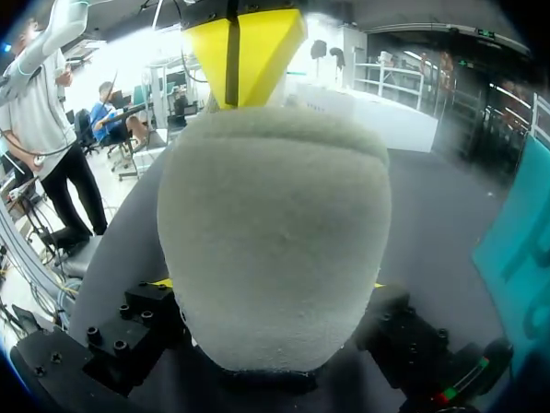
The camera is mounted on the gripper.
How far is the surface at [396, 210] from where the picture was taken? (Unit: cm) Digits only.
19.9
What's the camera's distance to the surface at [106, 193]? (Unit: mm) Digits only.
1549
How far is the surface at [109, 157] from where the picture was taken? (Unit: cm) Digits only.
244.4
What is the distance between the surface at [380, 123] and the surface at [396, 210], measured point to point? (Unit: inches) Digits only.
8.9
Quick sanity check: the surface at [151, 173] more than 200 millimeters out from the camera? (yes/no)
Yes
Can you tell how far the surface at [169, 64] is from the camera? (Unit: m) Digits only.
1.277
